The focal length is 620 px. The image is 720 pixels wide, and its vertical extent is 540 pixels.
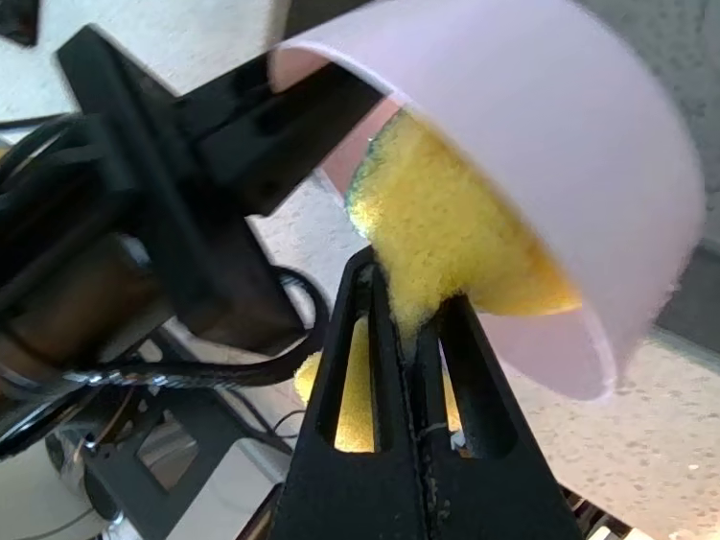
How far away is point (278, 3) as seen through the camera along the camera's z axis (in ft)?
1.319

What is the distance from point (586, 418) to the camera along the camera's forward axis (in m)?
0.333

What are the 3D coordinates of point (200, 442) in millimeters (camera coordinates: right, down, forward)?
(-139, 150, 529)

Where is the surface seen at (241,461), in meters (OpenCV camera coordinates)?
(-0.099, 0.159, 0.504)

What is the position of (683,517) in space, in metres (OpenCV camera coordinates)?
(0.163, 0.125, 0.312)

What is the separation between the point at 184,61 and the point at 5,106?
28.6 cm

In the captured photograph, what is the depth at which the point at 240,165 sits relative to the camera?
0.164 m

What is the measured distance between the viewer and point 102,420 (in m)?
0.548

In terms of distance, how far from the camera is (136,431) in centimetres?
56.1

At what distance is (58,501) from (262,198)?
198.2 cm

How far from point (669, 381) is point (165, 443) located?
418mm

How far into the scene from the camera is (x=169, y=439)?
54.6cm

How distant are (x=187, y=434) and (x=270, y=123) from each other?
43.6 cm

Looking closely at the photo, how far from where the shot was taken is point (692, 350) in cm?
30.5

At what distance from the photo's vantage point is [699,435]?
30.2cm

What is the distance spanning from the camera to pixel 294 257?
429 millimetres
